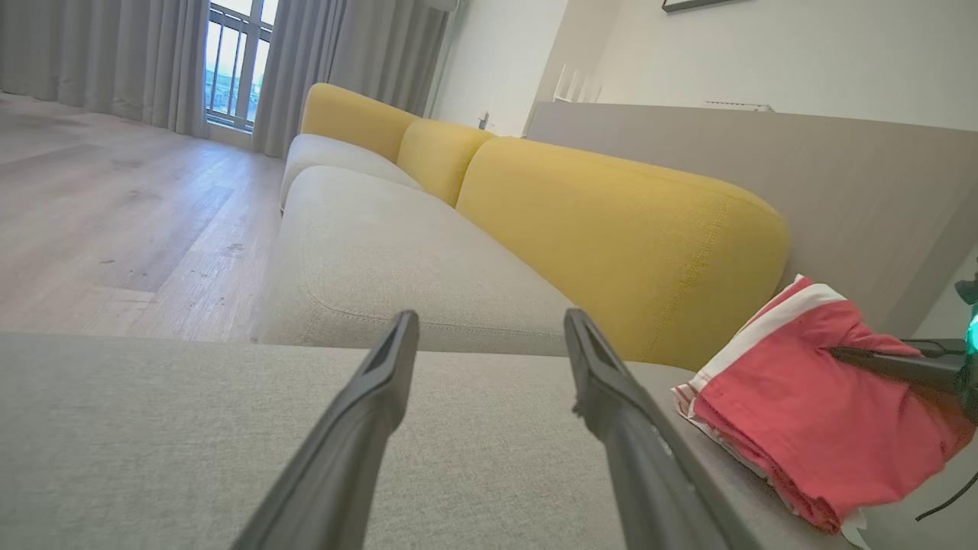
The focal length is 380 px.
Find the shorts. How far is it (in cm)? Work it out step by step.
Pixel: (802, 413)
Edge pixels: (766, 477), (889, 335)
Span in the image = sqrt((889 - 766)^2 + (477 - 335)^2) = 188 px
True span: about 15.3 cm
Distance from the camera = focal length * true span / span in the image = 380 * 15.3 / 188 = 30.9 cm
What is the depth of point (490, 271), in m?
0.727
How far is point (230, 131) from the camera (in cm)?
289.2
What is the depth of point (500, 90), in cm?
209.0
